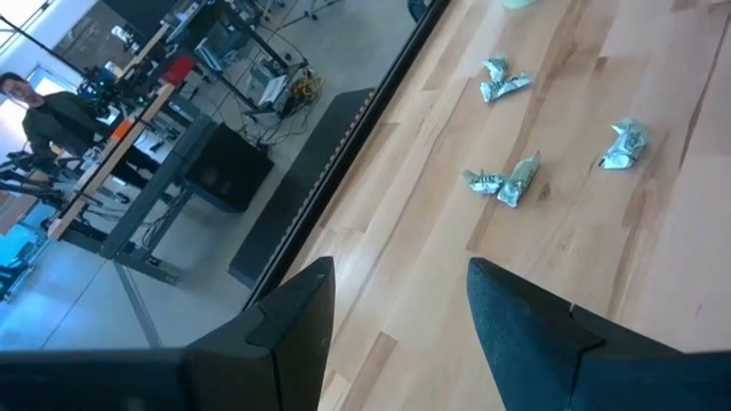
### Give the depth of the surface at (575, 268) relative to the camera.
0.9ft.

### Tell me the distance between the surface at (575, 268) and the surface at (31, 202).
Estimated: 11.9ft.

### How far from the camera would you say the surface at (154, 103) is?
8.1ft.

